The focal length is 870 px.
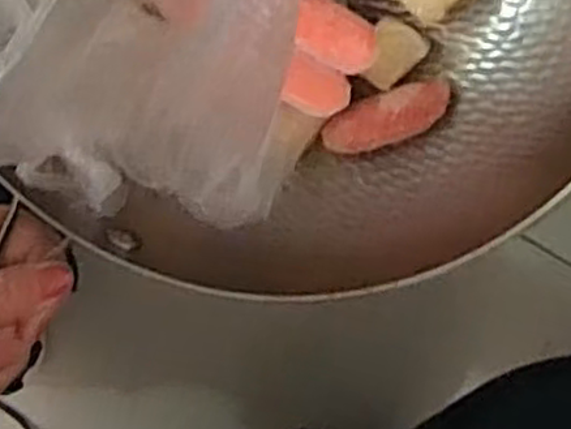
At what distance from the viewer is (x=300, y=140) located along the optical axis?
323 mm

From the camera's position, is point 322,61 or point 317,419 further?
point 317,419

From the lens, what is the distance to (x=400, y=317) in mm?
818

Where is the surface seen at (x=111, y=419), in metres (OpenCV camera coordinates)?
(-0.160, 0.187, 0.806)

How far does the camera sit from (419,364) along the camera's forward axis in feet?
2.699

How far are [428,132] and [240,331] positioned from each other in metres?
0.503

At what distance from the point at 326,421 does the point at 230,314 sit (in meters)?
0.135

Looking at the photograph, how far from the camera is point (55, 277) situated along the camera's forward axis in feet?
1.011

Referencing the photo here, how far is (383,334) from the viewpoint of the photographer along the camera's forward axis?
82.0 cm

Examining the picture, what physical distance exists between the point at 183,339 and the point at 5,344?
1.629ft

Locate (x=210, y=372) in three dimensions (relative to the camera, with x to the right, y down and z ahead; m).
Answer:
(-0.070, 0.144, 0.814)

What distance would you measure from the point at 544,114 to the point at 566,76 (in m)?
0.015

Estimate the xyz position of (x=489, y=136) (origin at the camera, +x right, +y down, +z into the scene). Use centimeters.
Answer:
(7.3, -2.9, 32.2)

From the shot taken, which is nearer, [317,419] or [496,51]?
[496,51]

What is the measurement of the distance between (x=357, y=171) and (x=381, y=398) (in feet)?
1.706

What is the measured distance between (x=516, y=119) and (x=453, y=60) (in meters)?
0.035

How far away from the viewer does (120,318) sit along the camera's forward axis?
78.1cm

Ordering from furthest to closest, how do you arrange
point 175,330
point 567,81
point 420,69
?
point 175,330 > point 420,69 > point 567,81

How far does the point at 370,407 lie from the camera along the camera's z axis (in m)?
0.828

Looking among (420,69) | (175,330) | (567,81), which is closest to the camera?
(567,81)

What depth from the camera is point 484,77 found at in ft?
1.066

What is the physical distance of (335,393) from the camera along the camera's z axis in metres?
0.827
